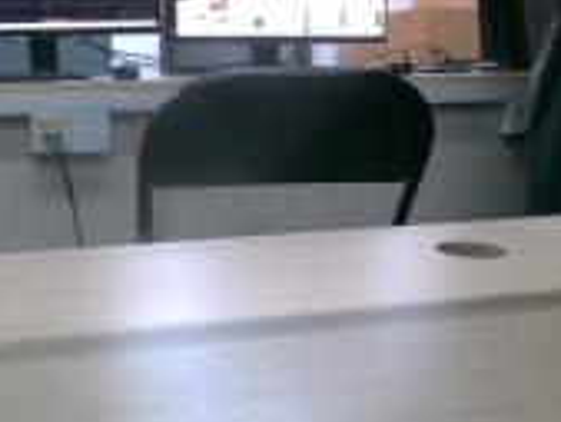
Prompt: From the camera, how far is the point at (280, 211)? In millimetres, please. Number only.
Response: 1700

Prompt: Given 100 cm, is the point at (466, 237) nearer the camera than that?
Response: yep

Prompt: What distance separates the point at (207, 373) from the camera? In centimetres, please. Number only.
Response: 34.7

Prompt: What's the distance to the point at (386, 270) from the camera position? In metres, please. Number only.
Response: 0.533

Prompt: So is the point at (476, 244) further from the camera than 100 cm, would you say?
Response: nope

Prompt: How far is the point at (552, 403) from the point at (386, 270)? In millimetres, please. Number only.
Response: 213

